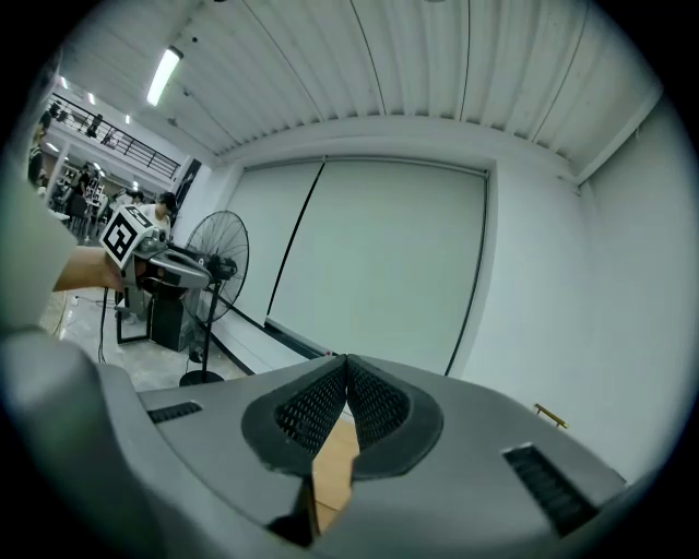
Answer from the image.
the spot at pixel [470, 345] vs the spot at pixel [282, 247] nearer	the spot at pixel [470, 345]
proximity winner the spot at pixel [250, 237] vs the spot at pixel [459, 322]	the spot at pixel [459, 322]
camera range to the spot at pixel [362, 246]	1.4 metres
sensor-to-spot at pixel [457, 145] distance	1.1 metres
depth at the spot at pixel [390, 248]	1.4 metres
distance between the spot at pixel [470, 345] and the spot at pixel [457, 145]	1.6 metres
true distance the spot at pixel [362, 246] to the spot at pixel [250, 237]	1.5 metres
